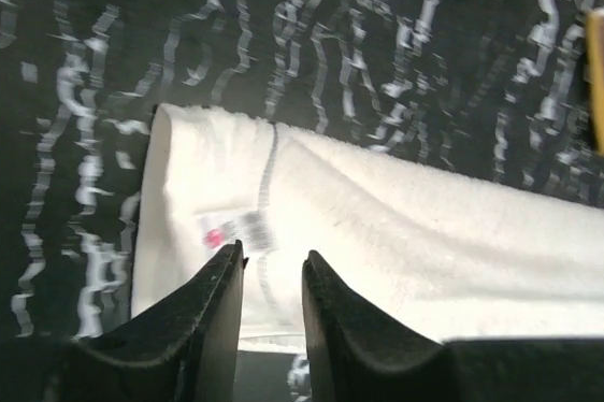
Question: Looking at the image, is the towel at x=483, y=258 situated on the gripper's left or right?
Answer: right

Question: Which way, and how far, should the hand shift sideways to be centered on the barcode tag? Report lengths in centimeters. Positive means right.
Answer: -2.4

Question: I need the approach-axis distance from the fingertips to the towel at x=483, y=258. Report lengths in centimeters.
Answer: 12.2

